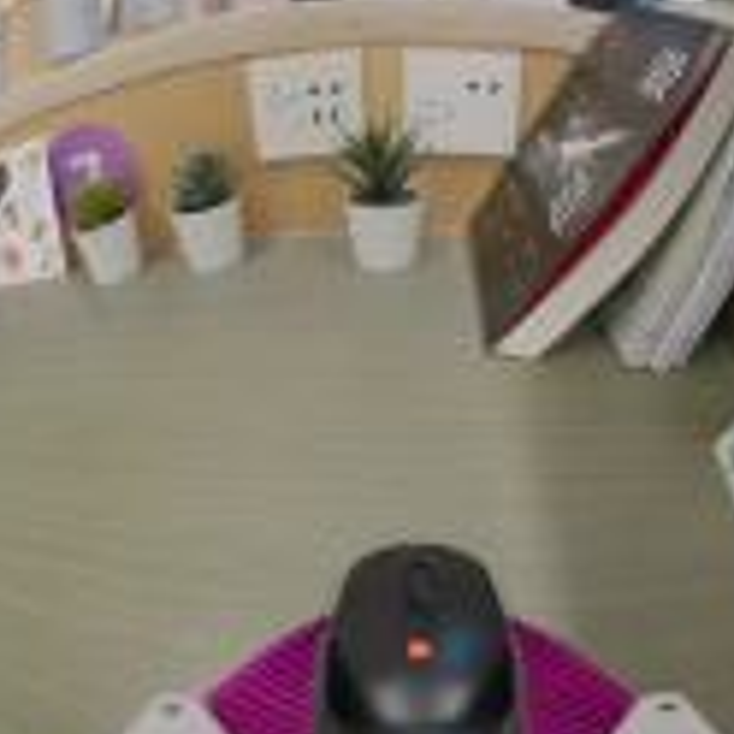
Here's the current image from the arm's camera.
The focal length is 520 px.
What distance separates point (600,411) from point (251,612)?
1) 21.3cm 2) 13.1cm
Answer: 1
Point (488,725) and point (103,523): distance?
1) 21.6cm 2) 10.6cm
Answer: 1
What's the camera depth reading for point (139,174)?
1) 42.1cm 2) 20.8cm
Answer: 1
Estimate, in the real 3D scene, the distance from point (139,174) to point (121,139).
1) 2.4cm 2) 4.1cm
Answer: 2
what is distance of point (121,139) to the camera
1) 110.5cm 2) 39.8cm 3) 184.2cm 4) 66.3cm
Answer: 2
How far is point (725,210) from where the picture was taken?
1) 22.0cm 2) 11.2cm
Answer: 1
what depth is point (600,411) at
1) 52.4cm 2) 27.3cm
Answer: 2
